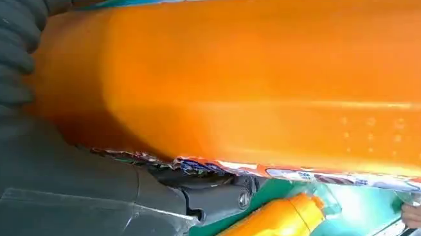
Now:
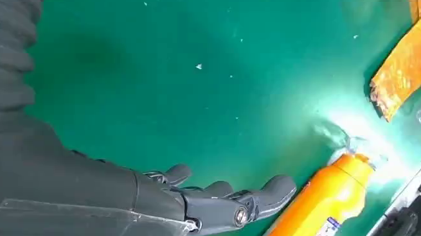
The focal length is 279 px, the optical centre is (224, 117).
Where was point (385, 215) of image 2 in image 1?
out of view
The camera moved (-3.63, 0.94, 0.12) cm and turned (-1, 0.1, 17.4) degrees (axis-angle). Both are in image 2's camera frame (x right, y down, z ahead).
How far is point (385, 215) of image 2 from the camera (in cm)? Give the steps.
In image 1: out of view, so can't triangulate
Depth by eye: about 70.7 cm
